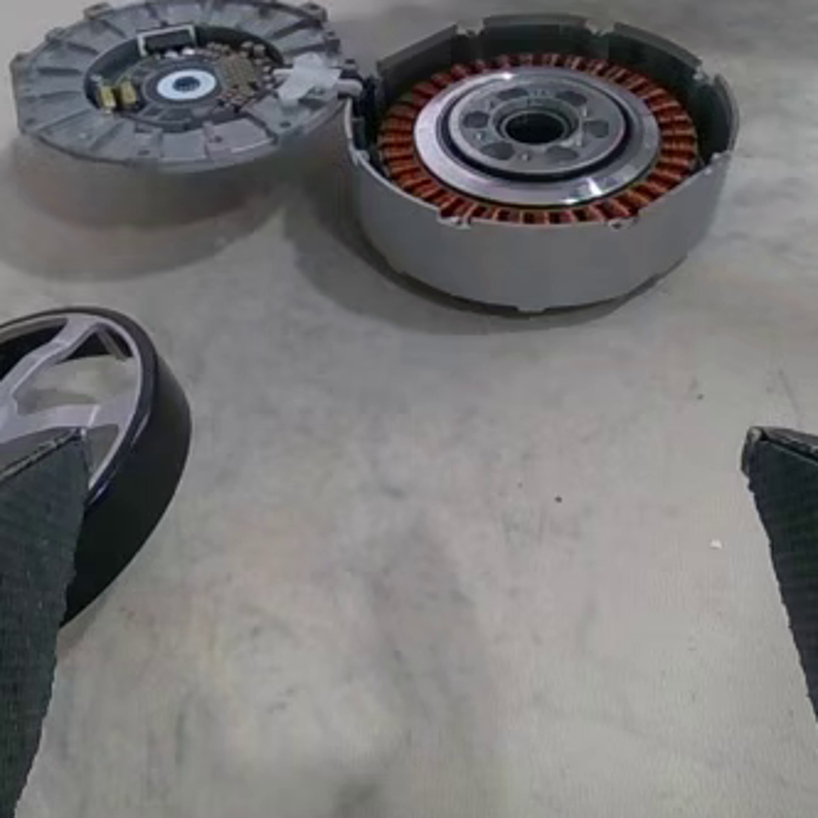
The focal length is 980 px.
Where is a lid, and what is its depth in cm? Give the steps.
Position in the image: (215, 77)
Edges: (18, 103), (343, 59)
Size in the image = √((343 − 18)² + (103 − 59)²) = 328 px
Actual size ≈ 8.6 cm
Depth = focal length × actual size ÷ size in the image = 980 × 8.6 ÷ 328 = 25.7 cm
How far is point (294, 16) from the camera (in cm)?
28.0
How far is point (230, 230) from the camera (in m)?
0.26
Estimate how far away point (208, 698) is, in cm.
17.1
